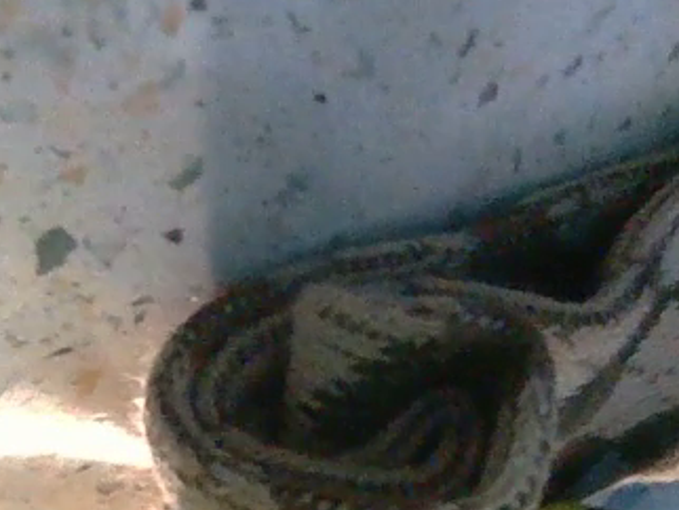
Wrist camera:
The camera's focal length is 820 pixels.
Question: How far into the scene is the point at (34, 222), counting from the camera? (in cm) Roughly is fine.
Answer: 6 cm

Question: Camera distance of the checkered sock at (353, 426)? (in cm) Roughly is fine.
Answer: 8 cm

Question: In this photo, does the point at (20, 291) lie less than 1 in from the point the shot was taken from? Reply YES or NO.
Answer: NO

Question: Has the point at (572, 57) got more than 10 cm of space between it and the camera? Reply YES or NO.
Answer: NO

